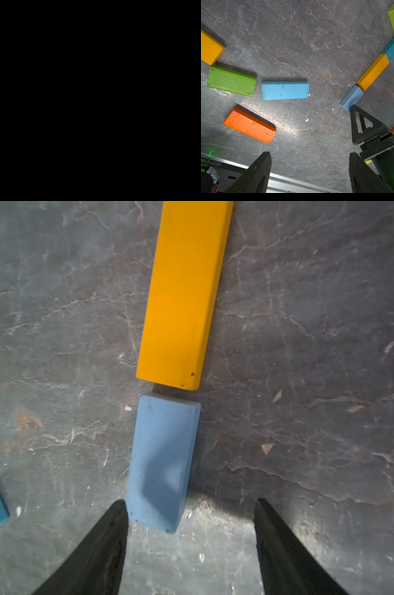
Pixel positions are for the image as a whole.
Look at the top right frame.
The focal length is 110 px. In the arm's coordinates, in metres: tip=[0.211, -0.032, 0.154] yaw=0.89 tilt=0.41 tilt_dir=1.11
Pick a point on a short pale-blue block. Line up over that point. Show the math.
Short pale-blue block: at (351, 97)
Where the gripper would land: (281, 99)
Offset right in the image ≈ 0.168 m
Offset up in the image ≈ -0.023 m
Image right, in the arm's axes = (cos(yaw), sin(yaw)) = (cos(0.89), sin(0.89)) = (0.629, 0.777)
Image up, in the arm's axes = (-sin(yaw), cos(yaw)) = (-0.777, 0.629)
Move = offset right * image right + offset up * image up = 0.168 * (0.629, 0.777) + (-0.023) * (-0.777, 0.629) = (0.124, 0.116) m
Goal = tip + move = (0.211, -0.032) + (0.124, 0.116) = (0.335, 0.084) m
Distance to move = sqrt(0.124^2 + 0.116^2) = 0.170 m
Lined up before moving (within 0.02 m)? 0.170 >= 0.02, so no
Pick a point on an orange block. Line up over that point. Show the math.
Orange block: at (249, 127)
Where the gripper would land: (281, 99)
Offset right in the image ≈ -0.062 m
Offset up in the image ≈ -0.041 m
Image right, in the arm's axes = (cos(yaw), sin(yaw)) = (cos(0.89), sin(0.89)) = (0.629, 0.777)
Image up, in the arm's axes = (-sin(yaw), cos(yaw)) = (-0.777, 0.629)
Move = offset right * image right + offset up * image up = -0.062 * (0.629, 0.777) + (-0.041) * (-0.777, 0.629) = (-0.007, -0.074) m
Goal = tip + move = (0.211, -0.032) + (-0.007, -0.074) = (0.204, -0.106) m
Distance to move = sqrt((-0.007)^2 + (-0.074)^2) = 0.074 m
Lined up before moving (within 0.02 m)? 0.074 >= 0.02, so no
